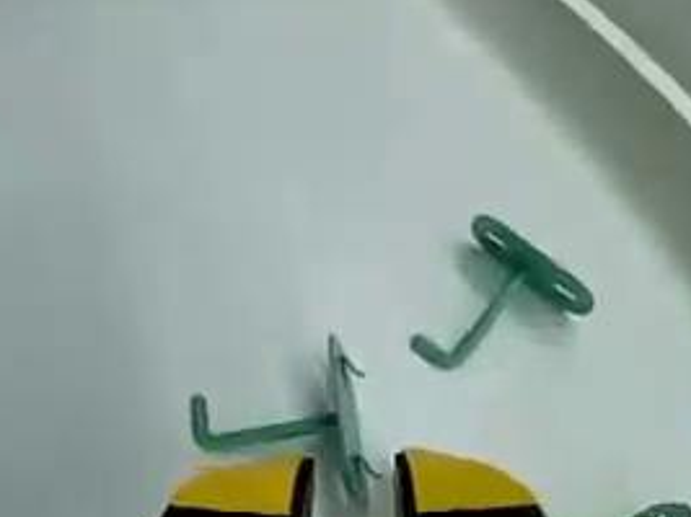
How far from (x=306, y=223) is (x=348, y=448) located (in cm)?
7.5

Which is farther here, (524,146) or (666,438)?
(524,146)

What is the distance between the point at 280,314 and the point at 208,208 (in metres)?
0.045

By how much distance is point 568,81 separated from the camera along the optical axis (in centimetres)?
22.6

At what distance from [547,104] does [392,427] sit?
6.00 inches

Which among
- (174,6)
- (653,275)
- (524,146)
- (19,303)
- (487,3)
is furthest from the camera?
(487,3)

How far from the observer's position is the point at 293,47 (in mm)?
221

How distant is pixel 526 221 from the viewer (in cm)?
18.0

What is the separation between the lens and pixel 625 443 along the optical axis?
0.139 meters

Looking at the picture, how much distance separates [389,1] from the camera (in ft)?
0.815

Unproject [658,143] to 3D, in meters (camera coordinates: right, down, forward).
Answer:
(0.139, -0.048, 0.210)

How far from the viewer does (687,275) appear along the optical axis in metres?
0.173

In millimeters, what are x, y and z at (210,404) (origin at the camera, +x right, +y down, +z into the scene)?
(-35, 39, 139)

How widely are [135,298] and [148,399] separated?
0.032 meters

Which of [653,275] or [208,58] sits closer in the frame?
[653,275]

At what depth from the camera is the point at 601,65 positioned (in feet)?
0.777

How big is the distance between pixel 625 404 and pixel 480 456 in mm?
49

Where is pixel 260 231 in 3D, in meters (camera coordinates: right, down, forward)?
(-0.027, -0.008, 0.170)

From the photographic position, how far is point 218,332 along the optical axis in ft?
0.493

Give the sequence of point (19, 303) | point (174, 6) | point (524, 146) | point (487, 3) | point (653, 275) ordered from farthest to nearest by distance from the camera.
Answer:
1. point (487, 3)
2. point (174, 6)
3. point (524, 146)
4. point (653, 275)
5. point (19, 303)

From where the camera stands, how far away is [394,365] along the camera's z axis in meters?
0.149

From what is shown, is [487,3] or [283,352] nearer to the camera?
[283,352]

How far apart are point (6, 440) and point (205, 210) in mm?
96
